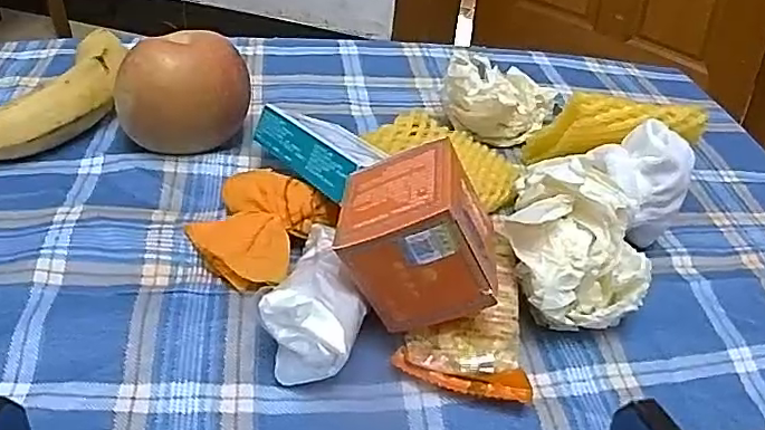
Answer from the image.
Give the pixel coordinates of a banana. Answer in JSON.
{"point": [38, 115]}

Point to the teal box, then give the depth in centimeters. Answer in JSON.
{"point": [306, 151], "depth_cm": 31.2}

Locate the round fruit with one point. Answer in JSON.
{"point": [183, 93]}

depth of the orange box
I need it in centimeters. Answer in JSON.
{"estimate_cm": 22.5}

